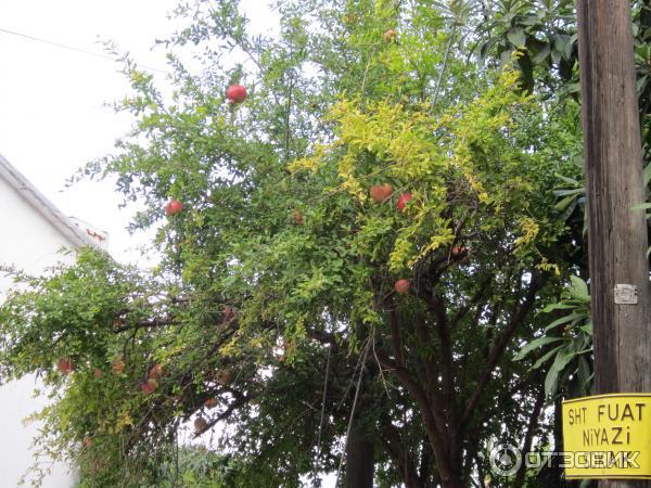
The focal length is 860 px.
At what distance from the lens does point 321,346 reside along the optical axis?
30.2 feet

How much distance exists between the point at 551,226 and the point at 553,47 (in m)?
1.30

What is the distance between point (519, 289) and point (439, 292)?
0.72m

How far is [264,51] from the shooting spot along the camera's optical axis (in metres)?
7.23

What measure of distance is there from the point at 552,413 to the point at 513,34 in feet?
16.5

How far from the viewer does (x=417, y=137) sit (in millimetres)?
5402

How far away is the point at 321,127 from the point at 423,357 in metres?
2.38

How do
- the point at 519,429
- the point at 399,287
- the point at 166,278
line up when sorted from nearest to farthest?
the point at 399,287
the point at 166,278
the point at 519,429

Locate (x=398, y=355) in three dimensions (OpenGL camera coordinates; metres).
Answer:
(0.63, -0.96, -7.43)

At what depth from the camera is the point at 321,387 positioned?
9086 millimetres

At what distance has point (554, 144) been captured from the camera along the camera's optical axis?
22.7ft

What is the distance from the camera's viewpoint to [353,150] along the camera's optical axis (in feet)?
18.1

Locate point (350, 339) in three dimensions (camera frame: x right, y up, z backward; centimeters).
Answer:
(18, -68, -613)

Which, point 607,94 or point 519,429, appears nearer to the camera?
point 607,94

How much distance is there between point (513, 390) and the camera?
30.5 feet

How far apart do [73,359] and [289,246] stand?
2.45m

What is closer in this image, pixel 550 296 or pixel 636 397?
pixel 636 397

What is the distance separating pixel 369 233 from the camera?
562 centimetres

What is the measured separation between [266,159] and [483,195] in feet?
6.39

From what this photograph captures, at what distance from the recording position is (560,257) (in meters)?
6.84

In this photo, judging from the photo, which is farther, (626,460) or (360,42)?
(360,42)

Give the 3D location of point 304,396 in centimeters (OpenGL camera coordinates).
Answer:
(-23, -163, -923)

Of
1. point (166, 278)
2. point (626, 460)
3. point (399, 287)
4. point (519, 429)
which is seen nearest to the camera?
point (626, 460)
